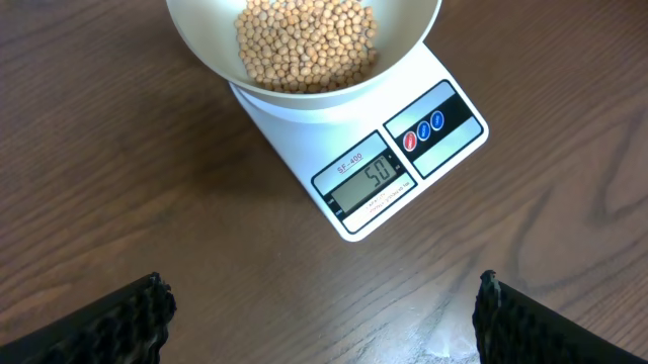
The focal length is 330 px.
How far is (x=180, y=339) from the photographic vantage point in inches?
9.91

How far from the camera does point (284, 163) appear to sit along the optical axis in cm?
27.6

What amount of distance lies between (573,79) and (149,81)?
378mm

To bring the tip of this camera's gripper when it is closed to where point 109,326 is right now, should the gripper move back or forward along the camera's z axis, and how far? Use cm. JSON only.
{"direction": "back", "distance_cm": 2.2}

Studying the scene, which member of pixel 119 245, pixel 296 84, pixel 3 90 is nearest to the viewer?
pixel 296 84

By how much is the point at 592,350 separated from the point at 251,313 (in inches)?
9.24

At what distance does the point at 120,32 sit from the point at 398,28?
0.808 ft

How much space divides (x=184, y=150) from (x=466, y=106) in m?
0.237

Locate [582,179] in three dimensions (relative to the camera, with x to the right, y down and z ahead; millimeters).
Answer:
(219, -3, 278)

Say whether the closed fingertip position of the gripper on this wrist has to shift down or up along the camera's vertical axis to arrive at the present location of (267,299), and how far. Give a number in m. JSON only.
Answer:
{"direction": "down", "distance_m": 0.059}

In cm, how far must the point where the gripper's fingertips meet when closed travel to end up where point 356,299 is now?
17.6

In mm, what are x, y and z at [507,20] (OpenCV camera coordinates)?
(168, -150, 302)

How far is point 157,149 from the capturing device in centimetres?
27.6

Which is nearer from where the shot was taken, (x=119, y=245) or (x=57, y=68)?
(x=119, y=245)

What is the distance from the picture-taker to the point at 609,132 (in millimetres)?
285

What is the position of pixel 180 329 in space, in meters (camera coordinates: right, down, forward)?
(-0.113, 0.114, 0.253)

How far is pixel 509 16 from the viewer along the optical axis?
303mm

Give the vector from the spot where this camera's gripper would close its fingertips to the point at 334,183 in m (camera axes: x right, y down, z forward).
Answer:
(0.007, -0.033, 0.160)

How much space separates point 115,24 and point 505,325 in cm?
36.6

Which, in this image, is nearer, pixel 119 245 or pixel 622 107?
pixel 119 245

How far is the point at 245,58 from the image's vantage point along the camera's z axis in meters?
0.243

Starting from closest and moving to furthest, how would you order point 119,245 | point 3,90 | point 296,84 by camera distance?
point 296,84 < point 119,245 < point 3,90

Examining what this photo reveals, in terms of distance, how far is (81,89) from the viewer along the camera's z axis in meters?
0.284

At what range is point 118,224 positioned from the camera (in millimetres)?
265

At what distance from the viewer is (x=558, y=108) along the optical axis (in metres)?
0.288

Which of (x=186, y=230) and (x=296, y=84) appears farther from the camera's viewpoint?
(x=186, y=230)

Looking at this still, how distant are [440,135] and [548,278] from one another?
14.5cm
